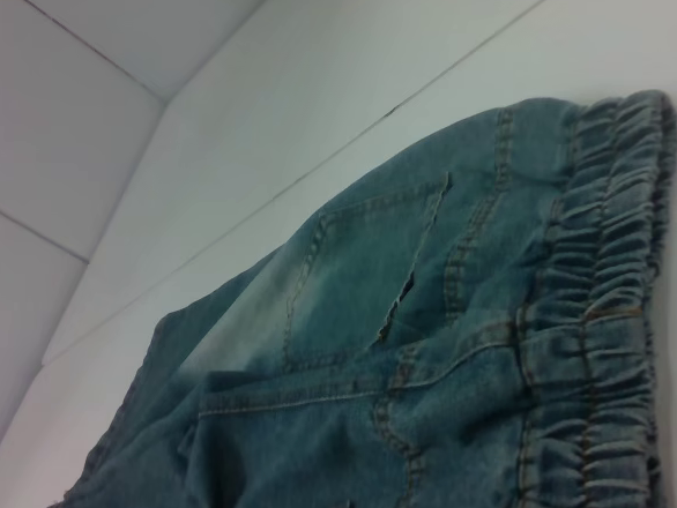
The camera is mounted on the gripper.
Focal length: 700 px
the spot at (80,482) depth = 583 millimetres
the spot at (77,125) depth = 1178 millimetres
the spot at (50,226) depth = 1090 millimetres
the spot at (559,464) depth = 235 millimetres
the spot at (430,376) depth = 296 millimetres
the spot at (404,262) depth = 372 millimetres
